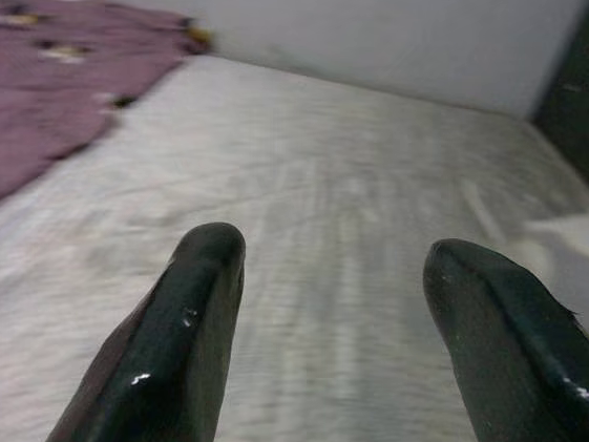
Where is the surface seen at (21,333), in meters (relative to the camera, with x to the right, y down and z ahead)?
(-0.299, 0.124, 0.477)

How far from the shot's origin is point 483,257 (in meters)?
0.084

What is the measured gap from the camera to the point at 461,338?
0.084 meters

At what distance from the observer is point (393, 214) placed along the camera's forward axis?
79.5 cm

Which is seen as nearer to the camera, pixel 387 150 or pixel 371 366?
pixel 371 366

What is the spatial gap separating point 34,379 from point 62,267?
16.7 centimetres

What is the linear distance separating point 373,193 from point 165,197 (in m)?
0.391

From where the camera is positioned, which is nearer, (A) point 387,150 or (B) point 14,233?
(B) point 14,233

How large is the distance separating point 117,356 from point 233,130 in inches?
37.17

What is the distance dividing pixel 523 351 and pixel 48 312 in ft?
1.812

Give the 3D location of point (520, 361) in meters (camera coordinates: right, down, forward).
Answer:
(0.034, 0.021, 0.062)

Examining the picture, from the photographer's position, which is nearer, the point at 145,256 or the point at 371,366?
the point at 371,366

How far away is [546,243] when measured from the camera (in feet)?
2.163

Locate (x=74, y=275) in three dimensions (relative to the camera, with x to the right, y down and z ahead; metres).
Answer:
(-0.283, 0.070, 0.557)

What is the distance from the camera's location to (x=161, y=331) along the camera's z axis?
2.48 inches

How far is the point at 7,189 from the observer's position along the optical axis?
0.664 meters

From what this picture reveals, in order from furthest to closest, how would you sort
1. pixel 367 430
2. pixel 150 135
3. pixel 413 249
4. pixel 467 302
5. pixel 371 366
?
pixel 150 135 > pixel 413 249 > pixel 371 366 > pixel 367 430 > pixel 467 302

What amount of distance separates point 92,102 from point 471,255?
0.988m

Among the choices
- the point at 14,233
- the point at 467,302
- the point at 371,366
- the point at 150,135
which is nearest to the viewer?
the point at 467,302

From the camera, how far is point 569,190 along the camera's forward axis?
1002mm

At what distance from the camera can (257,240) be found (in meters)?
0.668

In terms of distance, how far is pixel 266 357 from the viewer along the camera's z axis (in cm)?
49.6

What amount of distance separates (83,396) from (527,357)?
0.064 metres
